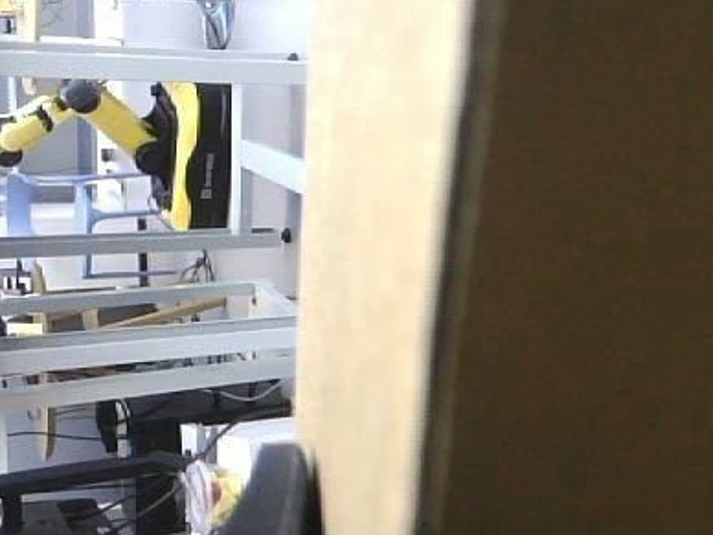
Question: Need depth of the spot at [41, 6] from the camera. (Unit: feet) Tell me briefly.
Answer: Depth: 10.8 ft.

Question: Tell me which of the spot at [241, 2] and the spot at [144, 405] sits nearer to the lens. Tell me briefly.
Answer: The spot at [144, 405] is closest.

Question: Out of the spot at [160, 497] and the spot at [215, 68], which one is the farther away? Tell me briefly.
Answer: It's the spot at [215, 68].

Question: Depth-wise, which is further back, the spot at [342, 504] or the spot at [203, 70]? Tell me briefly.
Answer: I think the spot at [203, 70].

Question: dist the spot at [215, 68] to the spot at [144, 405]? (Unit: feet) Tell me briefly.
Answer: About 2.7 ft apart.

